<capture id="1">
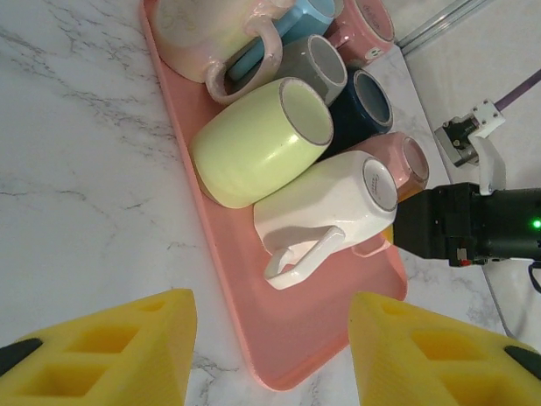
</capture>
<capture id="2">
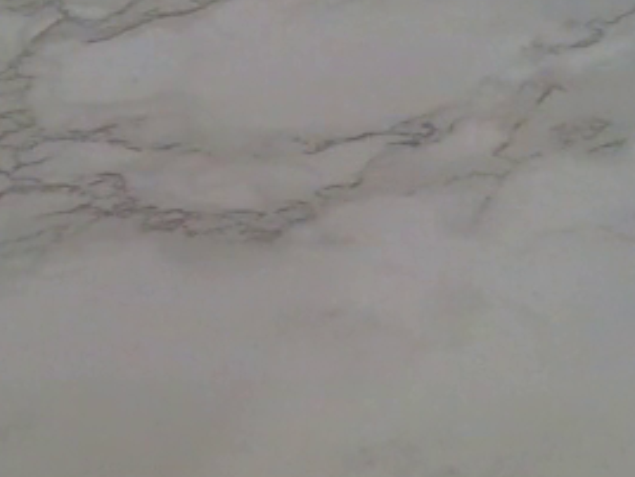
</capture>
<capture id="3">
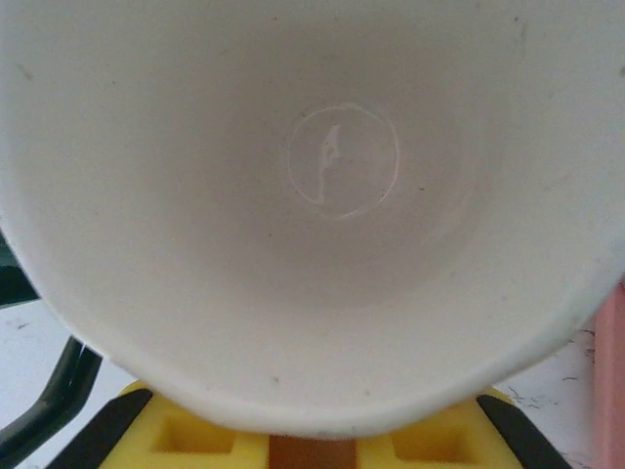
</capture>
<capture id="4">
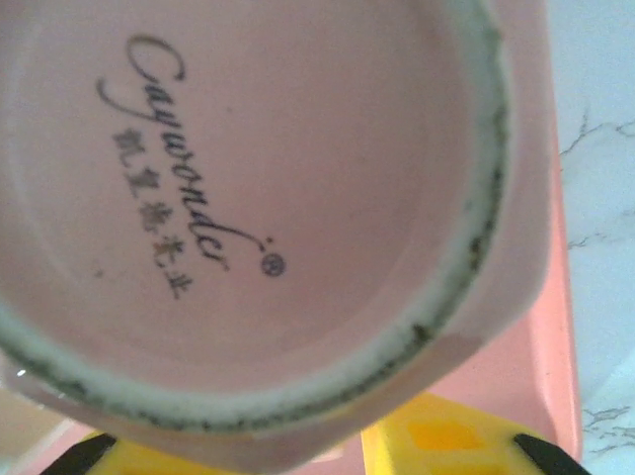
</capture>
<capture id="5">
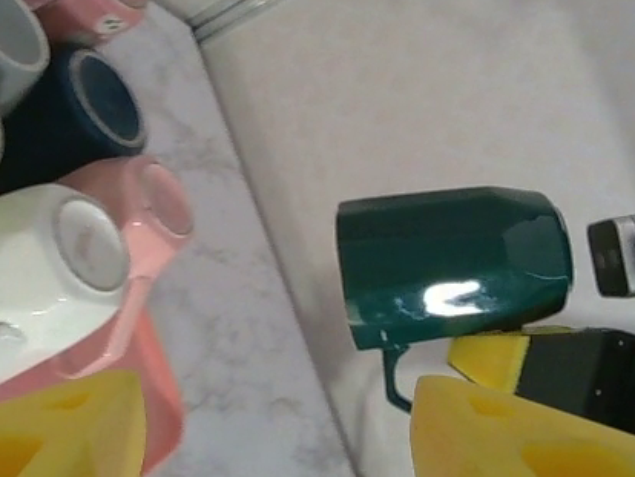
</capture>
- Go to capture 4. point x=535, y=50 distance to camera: 13 cm.
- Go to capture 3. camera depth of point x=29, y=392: 18 cm.
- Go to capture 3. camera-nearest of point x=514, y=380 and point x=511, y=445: Point x=511, y=445.
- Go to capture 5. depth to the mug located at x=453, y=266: 30 cm.
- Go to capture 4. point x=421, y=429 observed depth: 7 cm.
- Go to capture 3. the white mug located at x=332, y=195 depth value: 13 cm.
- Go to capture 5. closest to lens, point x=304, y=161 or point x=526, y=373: Point x=526, y=373.
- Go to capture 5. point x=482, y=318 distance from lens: 30 cm.
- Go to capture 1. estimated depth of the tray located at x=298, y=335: 31 cm.
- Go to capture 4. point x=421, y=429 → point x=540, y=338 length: 10 cm.
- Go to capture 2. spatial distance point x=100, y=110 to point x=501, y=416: 11 cm.
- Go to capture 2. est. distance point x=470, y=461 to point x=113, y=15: 14 cm.
